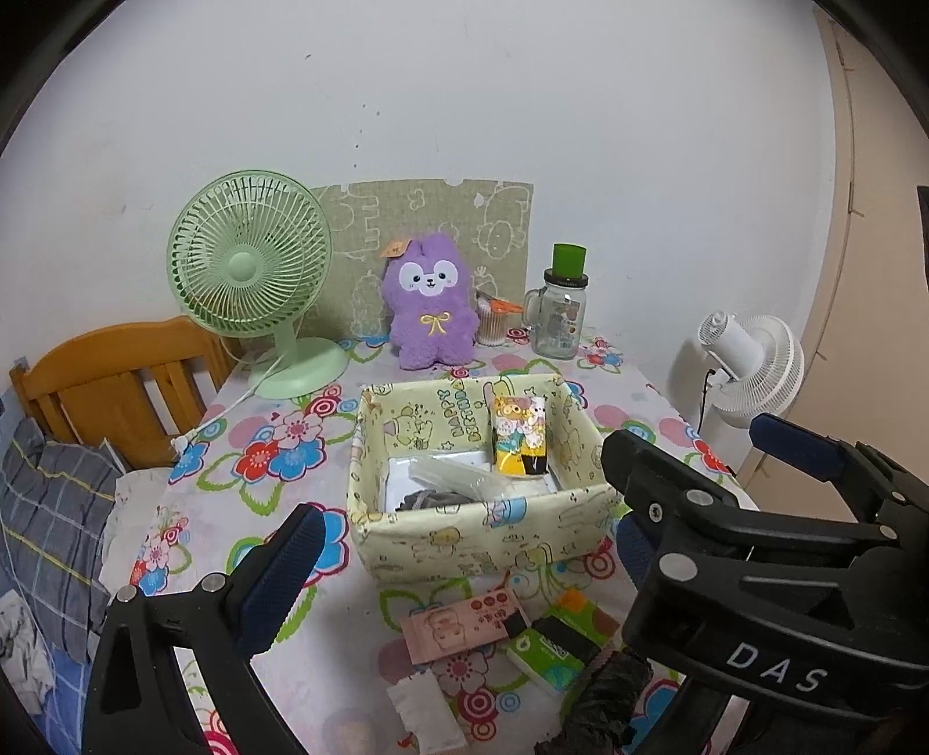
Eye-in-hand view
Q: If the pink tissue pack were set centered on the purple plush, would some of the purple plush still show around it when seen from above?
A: yes
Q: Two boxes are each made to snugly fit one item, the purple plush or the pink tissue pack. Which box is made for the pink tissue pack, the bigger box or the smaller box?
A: the smaller box
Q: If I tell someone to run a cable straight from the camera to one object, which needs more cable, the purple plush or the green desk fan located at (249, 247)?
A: the purple plush
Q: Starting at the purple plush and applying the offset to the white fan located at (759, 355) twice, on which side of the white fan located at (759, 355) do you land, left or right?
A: right
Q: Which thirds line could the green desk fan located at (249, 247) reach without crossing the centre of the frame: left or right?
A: left
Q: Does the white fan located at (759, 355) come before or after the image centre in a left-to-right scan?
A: after
